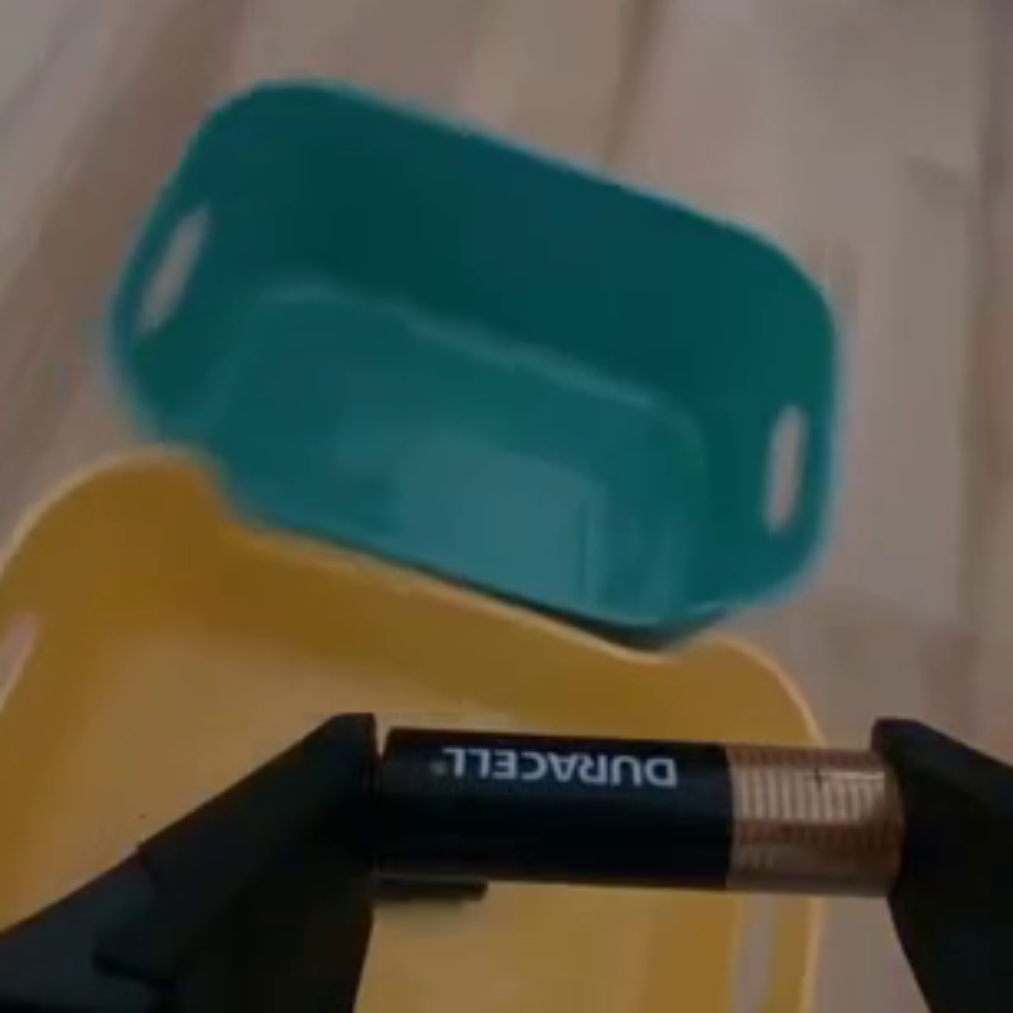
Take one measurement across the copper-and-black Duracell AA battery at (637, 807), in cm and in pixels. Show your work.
Real size ≈ 1.3 cm
Edge pixels: (634, 883), (640, 741)
Size in the image = √((640 - 634)² + (883 - 741)²) = 142 px
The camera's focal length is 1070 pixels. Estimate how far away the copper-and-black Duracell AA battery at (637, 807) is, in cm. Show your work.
Depth = focal length × real size / size in the image = 1070 × 1.3 / 142 = 9.8 cm
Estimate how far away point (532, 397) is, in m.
0.293
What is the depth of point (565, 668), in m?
0.229
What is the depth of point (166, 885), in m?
0.069
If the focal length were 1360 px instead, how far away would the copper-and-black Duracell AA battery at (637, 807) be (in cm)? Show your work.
Depth = focal length × real size / size in the image = 1360 × 1.3 / 142 = 12.5 cm
